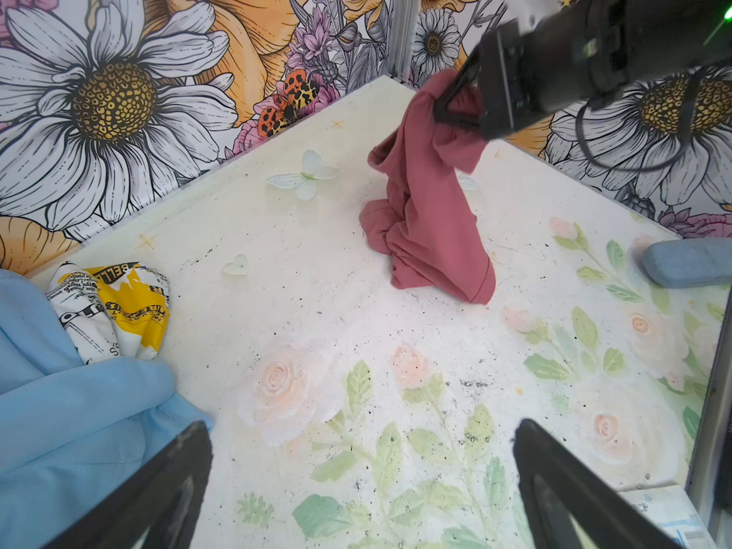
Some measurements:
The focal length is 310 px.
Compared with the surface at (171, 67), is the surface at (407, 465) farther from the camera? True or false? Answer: False
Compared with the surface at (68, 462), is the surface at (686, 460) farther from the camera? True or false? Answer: True
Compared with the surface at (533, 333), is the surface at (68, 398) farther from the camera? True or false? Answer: False
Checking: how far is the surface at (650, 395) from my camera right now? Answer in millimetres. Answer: 368 mm
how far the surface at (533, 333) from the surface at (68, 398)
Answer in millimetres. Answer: 474 mm
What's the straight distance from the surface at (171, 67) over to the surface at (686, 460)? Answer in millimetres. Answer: 750 mm
